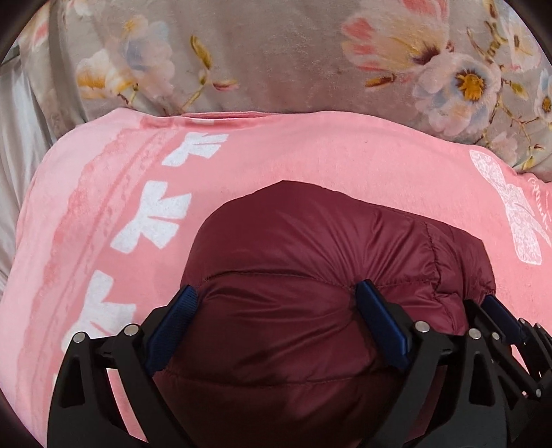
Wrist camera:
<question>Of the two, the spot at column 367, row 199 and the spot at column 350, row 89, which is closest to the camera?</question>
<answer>the spot at column 367, row 199</answer>
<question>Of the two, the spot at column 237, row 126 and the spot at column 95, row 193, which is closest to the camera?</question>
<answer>the spot at column 95, row 193</answer>
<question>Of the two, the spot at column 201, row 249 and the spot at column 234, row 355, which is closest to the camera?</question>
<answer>the spot at column 234, row 355</answer>
